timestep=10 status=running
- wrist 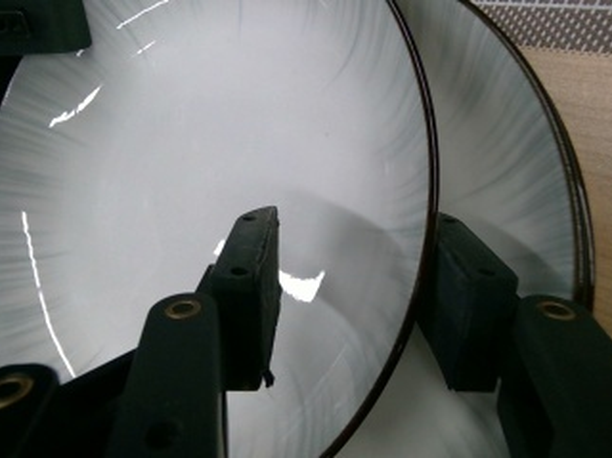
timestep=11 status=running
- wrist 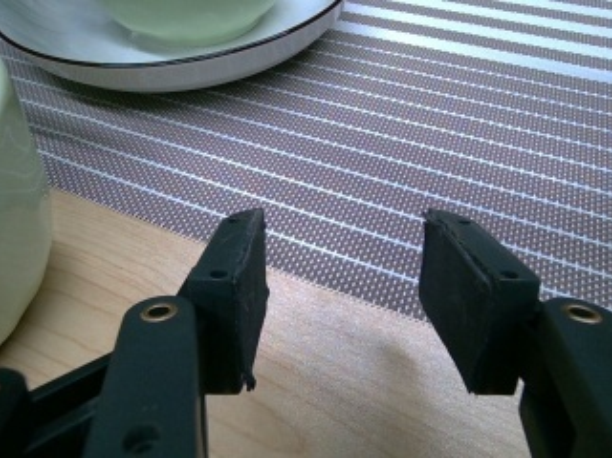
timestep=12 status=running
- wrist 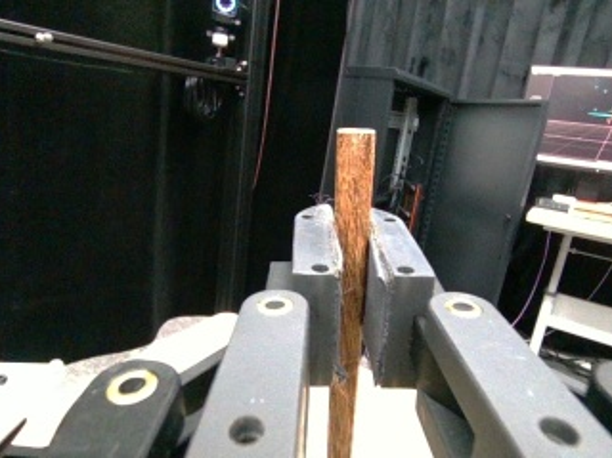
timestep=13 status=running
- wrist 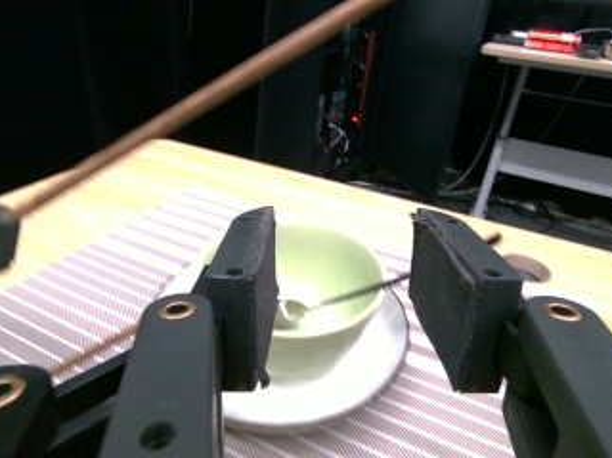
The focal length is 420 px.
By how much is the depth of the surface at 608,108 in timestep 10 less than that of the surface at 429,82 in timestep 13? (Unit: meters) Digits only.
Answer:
1.489
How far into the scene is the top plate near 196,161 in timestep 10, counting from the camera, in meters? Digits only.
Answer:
0.169
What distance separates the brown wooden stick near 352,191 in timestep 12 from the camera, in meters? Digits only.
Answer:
0.091
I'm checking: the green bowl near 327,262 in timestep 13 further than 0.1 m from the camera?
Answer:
yes
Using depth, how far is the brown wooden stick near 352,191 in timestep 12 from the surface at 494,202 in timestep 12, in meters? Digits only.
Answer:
1.610
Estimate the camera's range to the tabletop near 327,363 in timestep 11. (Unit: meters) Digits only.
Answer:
0.118
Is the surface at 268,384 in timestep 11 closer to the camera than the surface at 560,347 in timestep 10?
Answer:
no
